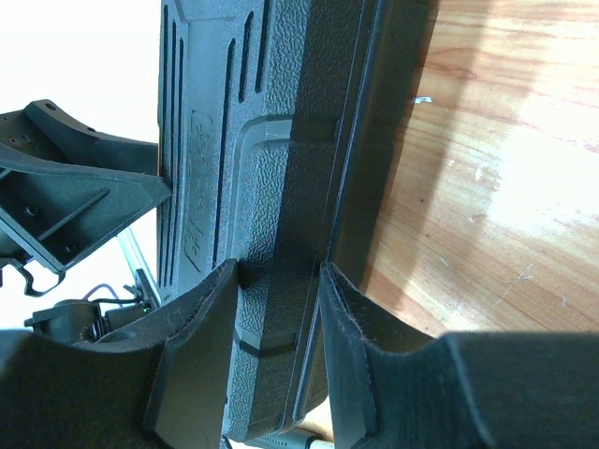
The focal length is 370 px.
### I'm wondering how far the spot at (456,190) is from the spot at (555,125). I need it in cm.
3.8 cm.

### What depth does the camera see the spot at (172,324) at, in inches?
3.3 in.

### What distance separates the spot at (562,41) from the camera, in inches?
4.2 in.

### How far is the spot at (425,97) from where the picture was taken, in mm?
145 mm.

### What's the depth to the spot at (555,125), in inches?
4.3 in.

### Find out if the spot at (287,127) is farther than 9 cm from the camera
Yep.

